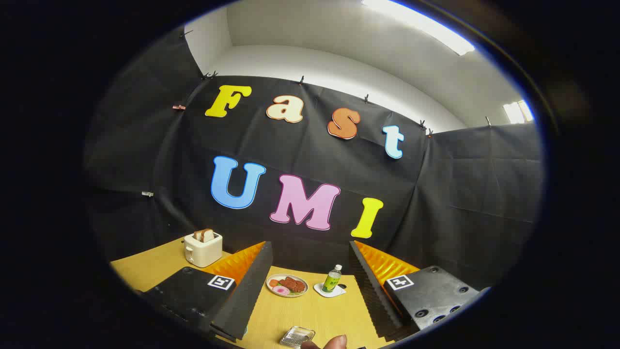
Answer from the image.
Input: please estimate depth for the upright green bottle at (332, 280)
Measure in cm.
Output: Roughly 56.2 centimetres
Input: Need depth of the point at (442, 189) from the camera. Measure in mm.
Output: Roughly 737 millimetres
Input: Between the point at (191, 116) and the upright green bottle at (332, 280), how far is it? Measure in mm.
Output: Roughly 1400 millimetres
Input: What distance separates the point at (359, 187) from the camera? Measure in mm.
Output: Roughly 856 millimetres
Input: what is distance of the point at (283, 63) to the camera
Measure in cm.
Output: Roughly 99.5 centimetres
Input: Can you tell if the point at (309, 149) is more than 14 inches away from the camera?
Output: Yes
